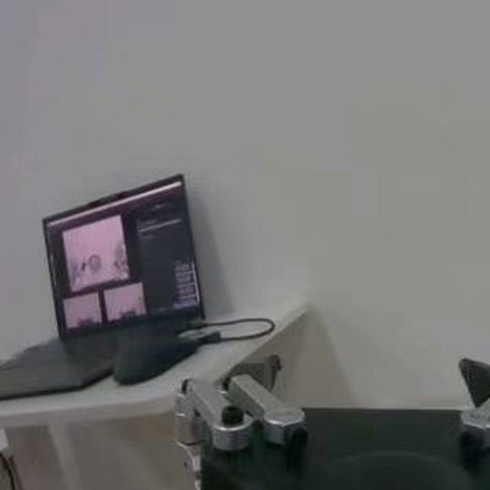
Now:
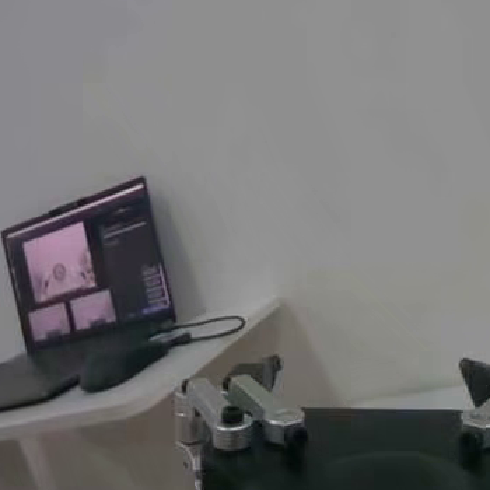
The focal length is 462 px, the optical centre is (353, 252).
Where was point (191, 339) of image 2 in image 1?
[220, 339]
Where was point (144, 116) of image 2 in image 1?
[187, 116]
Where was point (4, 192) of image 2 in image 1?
[48, 181]
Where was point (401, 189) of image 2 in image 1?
[436, 202]
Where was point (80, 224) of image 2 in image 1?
[117, 217]
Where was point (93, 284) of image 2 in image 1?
[126, 277]
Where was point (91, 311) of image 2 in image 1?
[123, 303]
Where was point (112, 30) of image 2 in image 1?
[161, 30]
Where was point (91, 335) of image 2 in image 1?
[122, 326]
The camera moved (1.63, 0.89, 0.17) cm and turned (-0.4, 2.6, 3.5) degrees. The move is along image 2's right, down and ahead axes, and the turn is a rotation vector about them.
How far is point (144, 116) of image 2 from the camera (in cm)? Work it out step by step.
Match in image 1: (187, 116)
Lens distortion: small
Corrected for the turn = (187, 116) rotated by (0.4, -2.6, -3.5) degrees = (154, 121)
Parallax in x = 154 - 144 = 10 px
Pixels from centre = 154 - 353 = -199 px
Depth = (focal length · move right - pixels from centre · move ahead) / parallax = (462 · 1.63 - (-199) · 0.17) / 10 = (753.06 - (-33.83)) / 10 = 786.89 / 10 = 78.7 cm
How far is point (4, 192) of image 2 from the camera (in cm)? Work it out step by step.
Match in image 1: (48, 181)
Lens distortion: small
Corrected for the turn = (48, 181) rotated by (0.4, -2.6, -3.5) degrees = (13, 195)
Parallax in x = 13 - 4 = 9 px, too small to triangulate
Depth by eye ≈ 89.3 cm
